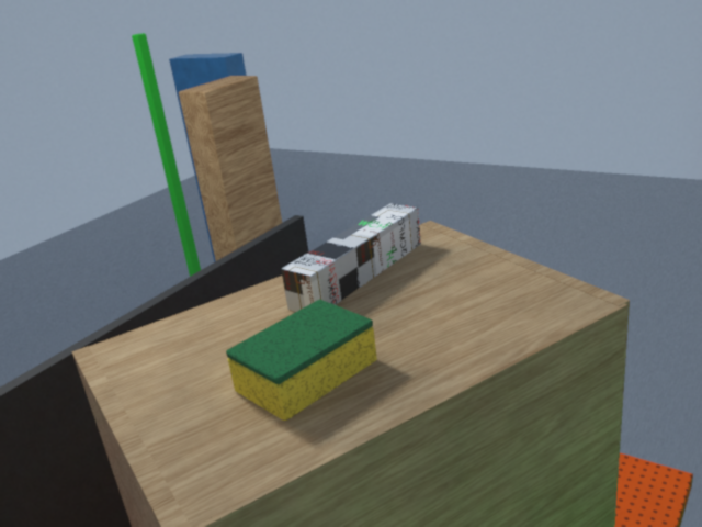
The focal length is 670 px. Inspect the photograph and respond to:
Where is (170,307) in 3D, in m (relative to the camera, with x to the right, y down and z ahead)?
(-0.288, 0.071, 1.078)

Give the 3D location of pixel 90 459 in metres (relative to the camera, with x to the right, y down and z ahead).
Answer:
(-0.383, 0.288, 0.993)

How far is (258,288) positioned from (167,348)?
0.419ft

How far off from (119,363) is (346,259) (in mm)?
231

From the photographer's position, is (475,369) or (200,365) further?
(200,365)

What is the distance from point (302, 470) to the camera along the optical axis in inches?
17.89

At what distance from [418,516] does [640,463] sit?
71.8 cm

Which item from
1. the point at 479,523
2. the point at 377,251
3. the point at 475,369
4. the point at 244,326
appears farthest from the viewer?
the point at 377,251

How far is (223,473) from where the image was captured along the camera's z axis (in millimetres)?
461

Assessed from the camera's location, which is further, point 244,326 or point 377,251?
point 377,251

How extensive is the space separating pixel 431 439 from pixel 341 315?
0.123m

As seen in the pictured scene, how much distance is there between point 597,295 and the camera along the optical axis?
617mm

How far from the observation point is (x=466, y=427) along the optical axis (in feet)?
1.733

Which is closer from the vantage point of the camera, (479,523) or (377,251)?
(479,523)

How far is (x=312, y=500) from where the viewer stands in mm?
462

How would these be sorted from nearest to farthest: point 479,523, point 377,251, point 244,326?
point 479,523
point 244,326
point 377,251

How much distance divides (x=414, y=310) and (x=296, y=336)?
141mm

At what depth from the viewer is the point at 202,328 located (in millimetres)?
649

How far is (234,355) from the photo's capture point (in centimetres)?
52.3

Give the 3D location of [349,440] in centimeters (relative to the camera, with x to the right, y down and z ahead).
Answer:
(-0.1, 12.5, 47.6)

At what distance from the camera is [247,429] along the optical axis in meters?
0.501

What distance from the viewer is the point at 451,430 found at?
519 mm

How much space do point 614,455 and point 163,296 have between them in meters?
0.701
